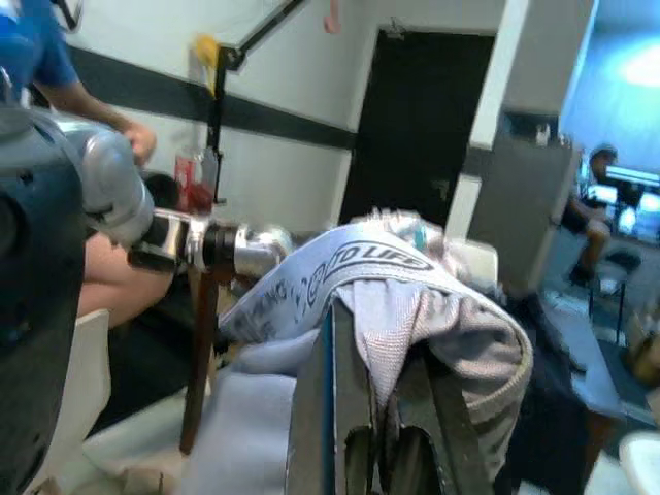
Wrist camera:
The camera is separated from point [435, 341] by 3.3 inches.
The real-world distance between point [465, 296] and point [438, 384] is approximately 0.9 inches.
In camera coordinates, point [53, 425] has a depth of 12.3 inches.
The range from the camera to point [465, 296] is 3.5 inches.
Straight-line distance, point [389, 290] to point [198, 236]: 16.3 inches.
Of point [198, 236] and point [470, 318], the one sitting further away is point [198, 236].
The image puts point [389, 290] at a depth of 3.5 inches.
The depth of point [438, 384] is 3.0 inches.
